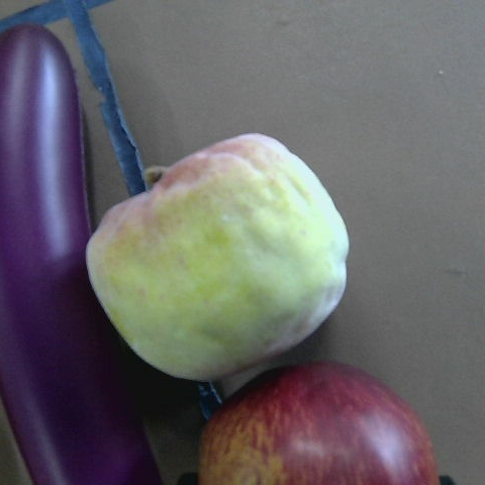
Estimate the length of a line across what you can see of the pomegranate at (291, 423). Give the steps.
Physical span ≈ 6.3 cm
Edges: (207, 423), (421, 423)
Apparent span = 421 − 207 = 214 px
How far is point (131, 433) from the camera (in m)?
0.160
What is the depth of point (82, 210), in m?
0.169
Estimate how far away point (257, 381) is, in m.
0.143
